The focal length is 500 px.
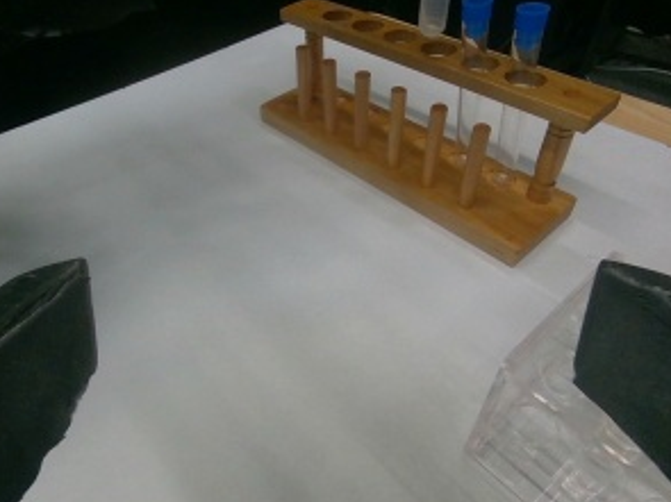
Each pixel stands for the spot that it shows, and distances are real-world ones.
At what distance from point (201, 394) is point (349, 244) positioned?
0.431ft

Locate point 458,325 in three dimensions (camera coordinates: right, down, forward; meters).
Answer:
(0.065, 0.040, 0.275)

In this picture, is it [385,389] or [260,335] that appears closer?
[385,389]

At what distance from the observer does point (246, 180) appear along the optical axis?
0.365 meters

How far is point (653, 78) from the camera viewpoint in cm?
174.0

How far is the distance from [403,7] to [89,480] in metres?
1.575

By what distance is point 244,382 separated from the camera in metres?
0.247

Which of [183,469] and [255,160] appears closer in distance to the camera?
[183,469]

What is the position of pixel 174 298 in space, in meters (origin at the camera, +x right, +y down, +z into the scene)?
(-0.096, 0.028, 0.285)

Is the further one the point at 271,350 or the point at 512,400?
the point at 271,350

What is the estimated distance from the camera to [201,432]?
227 millimetres

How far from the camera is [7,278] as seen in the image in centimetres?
29.3

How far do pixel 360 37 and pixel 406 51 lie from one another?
0.037 m

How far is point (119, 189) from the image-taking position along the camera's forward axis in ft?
1.174

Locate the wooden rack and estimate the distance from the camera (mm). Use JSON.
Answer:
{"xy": [440, 126], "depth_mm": 298}

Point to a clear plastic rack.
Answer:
(562, 432)

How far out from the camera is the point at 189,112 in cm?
43.7

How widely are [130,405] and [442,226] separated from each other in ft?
0.704

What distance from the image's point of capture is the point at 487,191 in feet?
1.086
